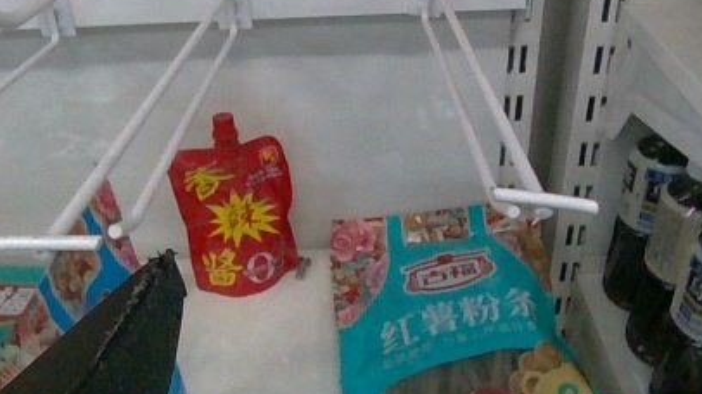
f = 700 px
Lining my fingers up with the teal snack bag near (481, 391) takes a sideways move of 4.7 centimeters to the right.
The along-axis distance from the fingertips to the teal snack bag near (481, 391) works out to 23.9 centimeters.
